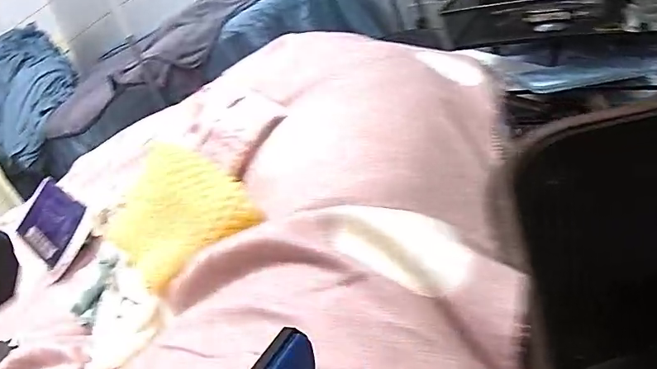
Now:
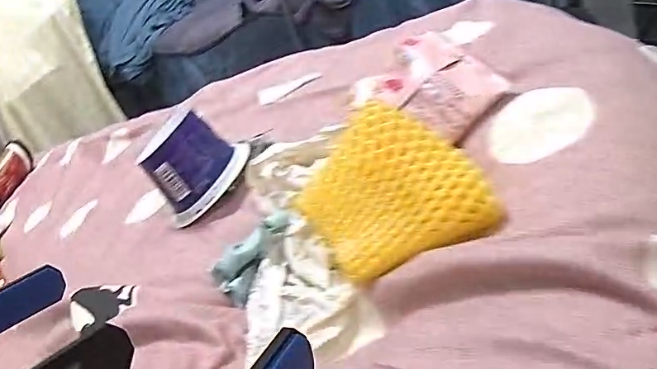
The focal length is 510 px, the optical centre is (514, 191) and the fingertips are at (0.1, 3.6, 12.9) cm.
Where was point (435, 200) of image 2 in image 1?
[205, 214]
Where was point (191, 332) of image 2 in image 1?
[56, 357]
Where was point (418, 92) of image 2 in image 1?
[211, 130]
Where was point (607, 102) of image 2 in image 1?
[357, 106]
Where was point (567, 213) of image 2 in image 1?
[297, 205]
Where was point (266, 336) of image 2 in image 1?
[105, 349]
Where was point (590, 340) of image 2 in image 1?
[283, 298]
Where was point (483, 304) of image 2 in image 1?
[224, 286]
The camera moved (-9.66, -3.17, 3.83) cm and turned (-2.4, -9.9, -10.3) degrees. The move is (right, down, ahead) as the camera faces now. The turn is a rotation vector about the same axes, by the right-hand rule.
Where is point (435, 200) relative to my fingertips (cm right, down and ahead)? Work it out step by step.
Same point in image 1: (205, 214)
Lens distortion: too large to triangulate
Estimated depth ≈ 25.3 cm
Right of the camera = (x - centre x) * depth / focal length = (435 - 514) * 25.3 / 510 = -3.9 cm
Down from the camera = (y - centre y) * depth / focal length = (200 - 191) * 25.3 / 510 = 0.4 cm
Offset = (right, down, depth) - fingertips = (-3.9, 0.4, 25.3) - (0.1, 3.6, 12.9) = (-4.0, -3.2, 12.4) cm
Would the fingertips close on that exact spot? no
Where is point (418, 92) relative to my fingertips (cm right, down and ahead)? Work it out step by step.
Same point in image 1: (211, 130)
Lens distortion: too large to triangulate
Estimated depth ≈ 34.2 cm
Right of the camera ≈ -6.6 cm
Down from the camera ≈ -6.8 cm
Offset = (right, down, depth) - fingertips = (-6.6, -6.8, 34.2) - (0.1, 3.6, 12.9) = (-6.7, -10.4, 21.3) cm
Would the fingertips close on that exact spot? no
